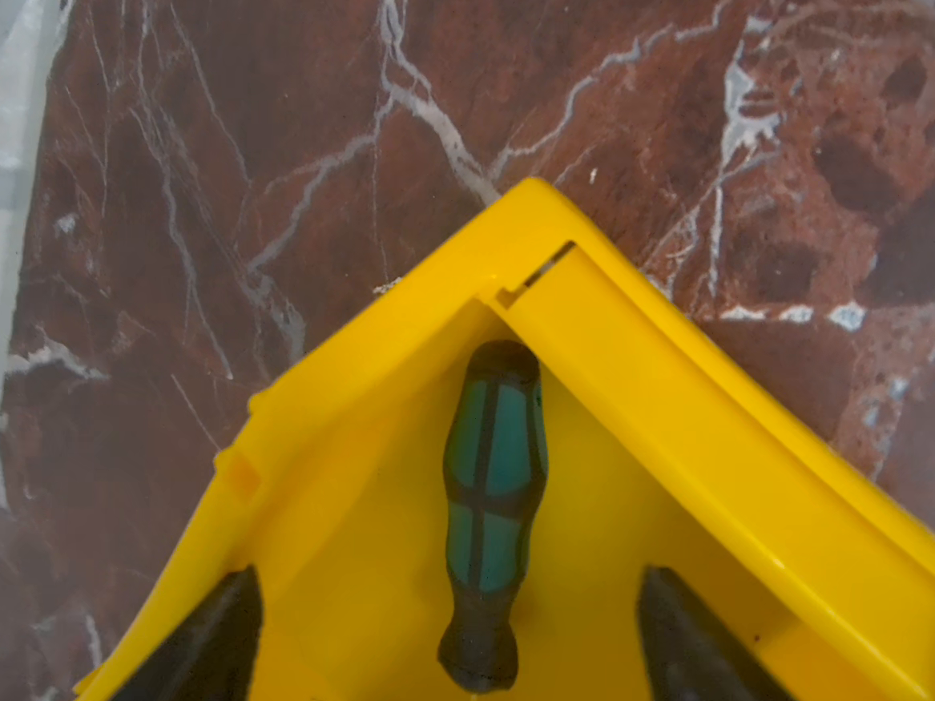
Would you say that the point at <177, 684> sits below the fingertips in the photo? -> Yes.
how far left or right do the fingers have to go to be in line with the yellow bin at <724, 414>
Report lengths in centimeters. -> Right: 4.6 cm.
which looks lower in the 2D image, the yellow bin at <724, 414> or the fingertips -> The fingertips.
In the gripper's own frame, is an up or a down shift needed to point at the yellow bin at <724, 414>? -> Up.
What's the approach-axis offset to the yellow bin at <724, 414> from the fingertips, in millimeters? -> 10 mm.
